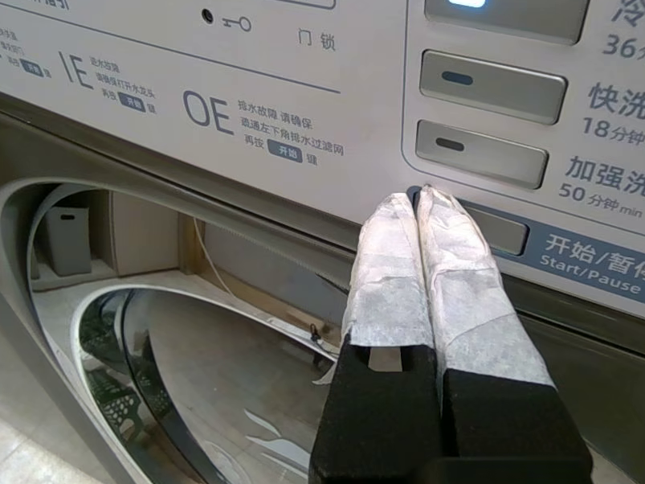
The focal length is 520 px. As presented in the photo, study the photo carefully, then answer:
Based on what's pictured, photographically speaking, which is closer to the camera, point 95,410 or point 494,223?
point 494,223

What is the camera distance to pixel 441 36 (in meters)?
0.124

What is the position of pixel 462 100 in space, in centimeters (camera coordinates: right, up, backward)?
(3.7, 3.7, -13.1)

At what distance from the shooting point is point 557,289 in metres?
0.140

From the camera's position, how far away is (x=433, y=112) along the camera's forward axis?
0.448ft

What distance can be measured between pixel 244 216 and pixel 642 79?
133 mm

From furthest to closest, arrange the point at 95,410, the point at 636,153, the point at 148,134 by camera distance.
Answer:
the point at 95,410 > the point at 148,134 > the point at 636,153

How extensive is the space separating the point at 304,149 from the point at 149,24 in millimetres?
60

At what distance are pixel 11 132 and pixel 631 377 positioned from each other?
0.273 meters

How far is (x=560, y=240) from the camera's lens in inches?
5.43

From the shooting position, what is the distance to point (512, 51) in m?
0.120

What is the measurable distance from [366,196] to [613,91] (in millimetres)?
73

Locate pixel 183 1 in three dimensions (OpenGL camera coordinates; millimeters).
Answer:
(-39, 68, -147)

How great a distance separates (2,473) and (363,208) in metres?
1.148

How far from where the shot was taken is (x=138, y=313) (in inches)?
19.68

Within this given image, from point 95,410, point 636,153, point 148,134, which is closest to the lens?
point 636,153

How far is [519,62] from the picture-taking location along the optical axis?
0.394ft

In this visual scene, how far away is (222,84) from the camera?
158 millimetres

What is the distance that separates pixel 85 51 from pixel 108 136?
0.034 m

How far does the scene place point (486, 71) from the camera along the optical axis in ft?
0.405

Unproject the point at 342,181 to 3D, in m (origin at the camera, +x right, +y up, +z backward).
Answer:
(0.006, 0.019, -0.158)

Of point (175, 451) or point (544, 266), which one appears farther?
point (175, 451)

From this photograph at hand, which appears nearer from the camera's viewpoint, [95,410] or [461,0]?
[461,0]
